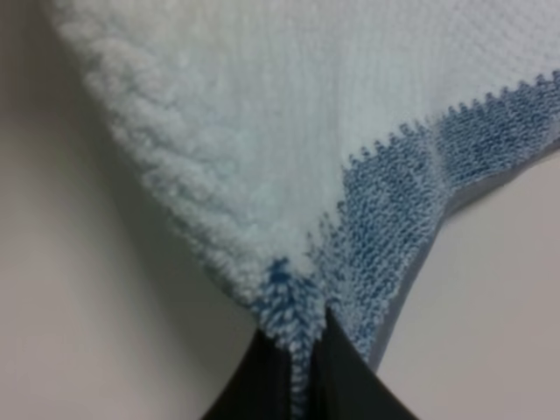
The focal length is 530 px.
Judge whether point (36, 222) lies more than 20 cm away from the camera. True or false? true
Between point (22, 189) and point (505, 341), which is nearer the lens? point (22, 189)
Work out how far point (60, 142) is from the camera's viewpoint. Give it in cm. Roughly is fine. 24 cm
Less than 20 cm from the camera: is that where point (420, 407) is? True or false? false
